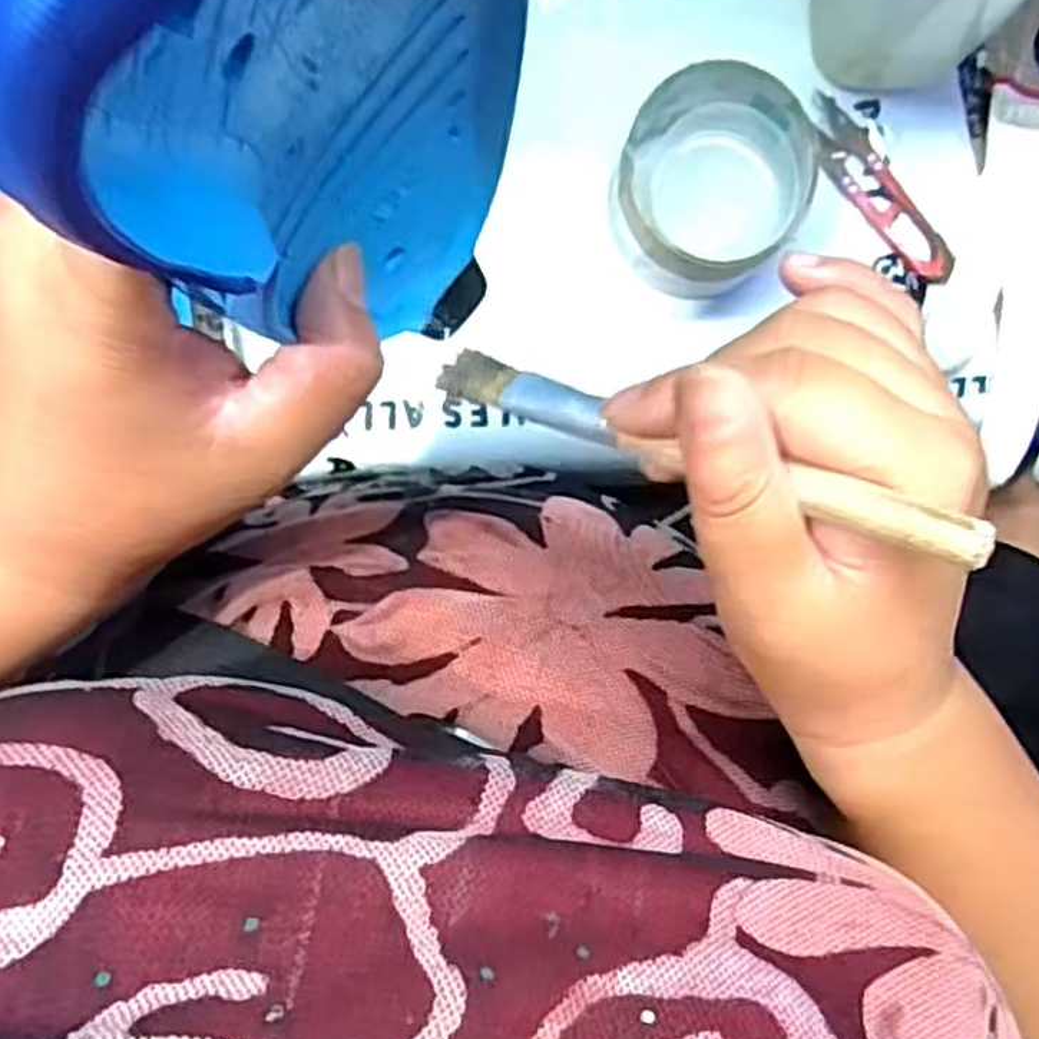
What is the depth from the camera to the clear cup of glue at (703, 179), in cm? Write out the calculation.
Edges: (711, 60), (711, 299)
Physical size across the line of sight ≈ 10.6 cm
Size in the image = 299 − 60 = 239 px
Focal length ≈ 960 px
Depth = focal length × physical size ÷ size in the image = 960 × 10.6 ÷ 239 = 42.6 cm
